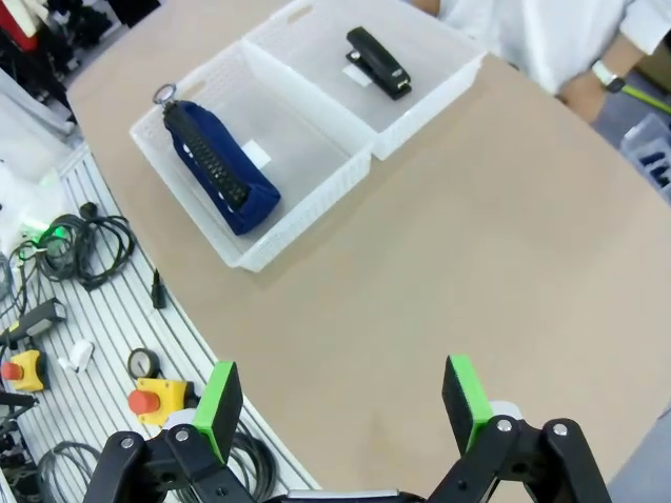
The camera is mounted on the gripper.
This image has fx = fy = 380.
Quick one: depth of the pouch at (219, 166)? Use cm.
The pouch at (219, 166) sits about 40.8 cm away.

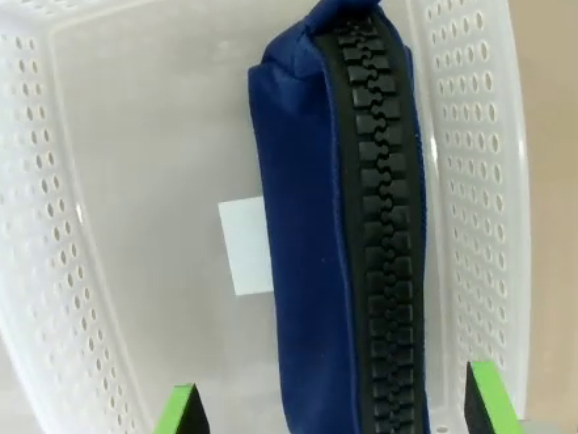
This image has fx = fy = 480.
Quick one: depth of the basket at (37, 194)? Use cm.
The basket at (37, 194) sits about 20.1 cm away.

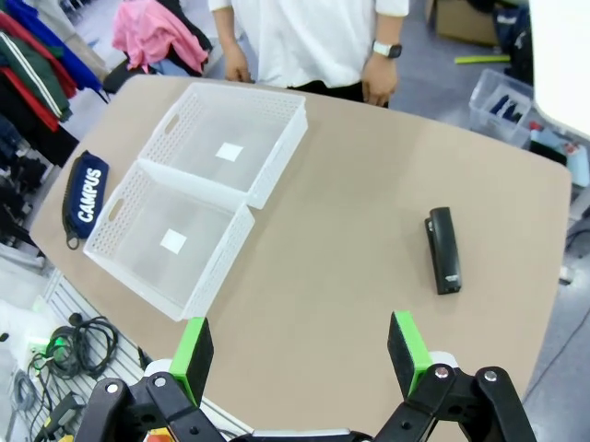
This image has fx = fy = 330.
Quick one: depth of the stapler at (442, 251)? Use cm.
The stapler at (442, 251) sits about 42.1 cm away.

